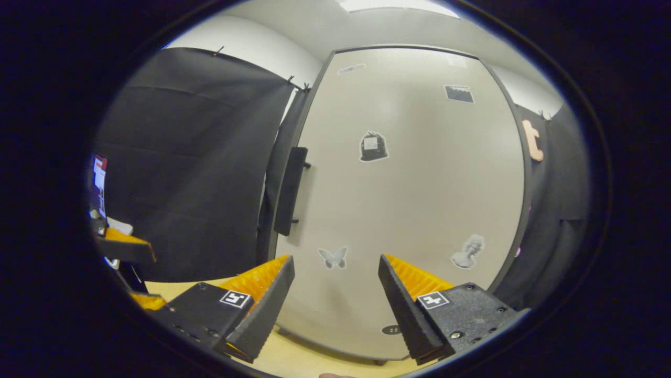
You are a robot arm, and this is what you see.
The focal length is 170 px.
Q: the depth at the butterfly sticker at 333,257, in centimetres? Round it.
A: 23
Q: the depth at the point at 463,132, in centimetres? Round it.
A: 17
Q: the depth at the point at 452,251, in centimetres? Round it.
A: 16
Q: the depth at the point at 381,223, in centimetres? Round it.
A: 21
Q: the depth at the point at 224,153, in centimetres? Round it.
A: 75
